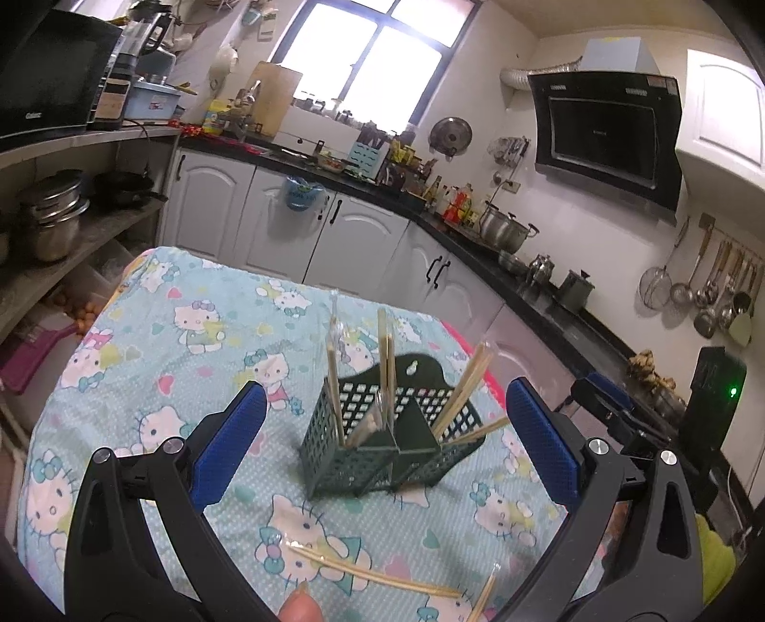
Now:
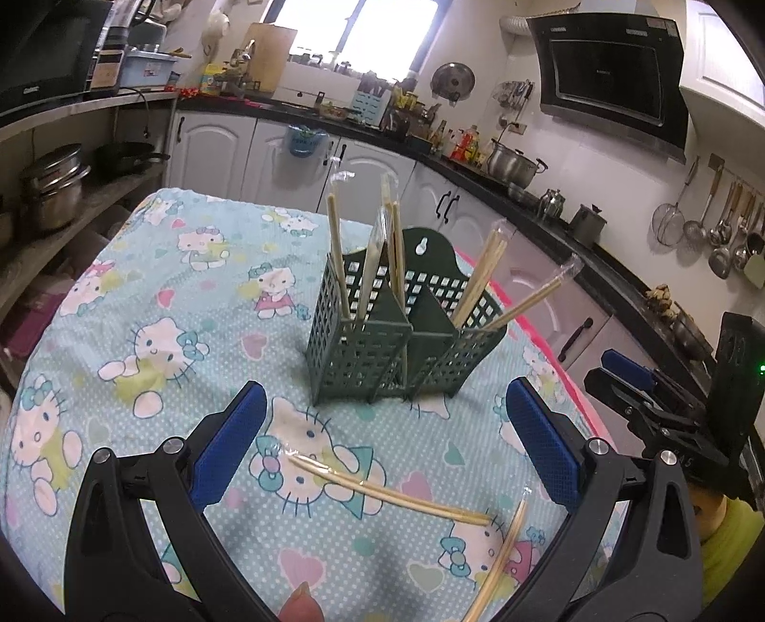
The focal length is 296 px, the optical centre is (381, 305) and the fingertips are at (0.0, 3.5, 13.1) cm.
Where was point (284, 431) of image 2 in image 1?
[283, 523]
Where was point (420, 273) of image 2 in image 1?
[408, 388]
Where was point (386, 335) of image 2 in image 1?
[376, 455]
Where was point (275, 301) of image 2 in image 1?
[270, 393]
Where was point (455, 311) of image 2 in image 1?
[439, 416]
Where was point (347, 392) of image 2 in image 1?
[338, 489]
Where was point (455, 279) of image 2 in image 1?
[441, 389]
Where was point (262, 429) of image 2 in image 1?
[263, 522]
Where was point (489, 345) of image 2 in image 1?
[468, 451]
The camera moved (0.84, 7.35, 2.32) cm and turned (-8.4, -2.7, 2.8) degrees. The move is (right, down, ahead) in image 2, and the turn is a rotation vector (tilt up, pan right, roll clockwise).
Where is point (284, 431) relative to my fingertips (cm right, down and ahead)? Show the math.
In image 1: (283, 523)
Lens distortion: too large to triangulate
Depth ≈ 22.4 cm
Right of the camera ≈ -8.2 cm
Down from the camera ≈ 10.6 cm
From the fingertips = (right, down, depth) − fingertips = (-8.2, 10.6, 22.4) − (0.0, 3.5, 13.1) = (-8.2, 7.1, 9.3) cm
Between the fingers? no
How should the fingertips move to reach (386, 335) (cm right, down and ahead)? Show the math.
In image 1: (376, 455)
Lens distortion: too large to triangulate
Depth ≈ 23.0 cm
Right of the camera = (x − centre x) × depth ÷ focal length = (386 − 381) × 23.0 ÷ 296 = 0.4 cm
Down from the camera = (y − centre y) × depth ÷ focal length = (335 − 305) × 23.0 ÷ 296 = 2.3 cm
From the fingertips = (right, down, depth) − fingertips = (0.4, 2.3, 23.0) − (0.0, 3.5, 13.1) = (0.4, -1.2, 9.9) cm
Between the fingers? no
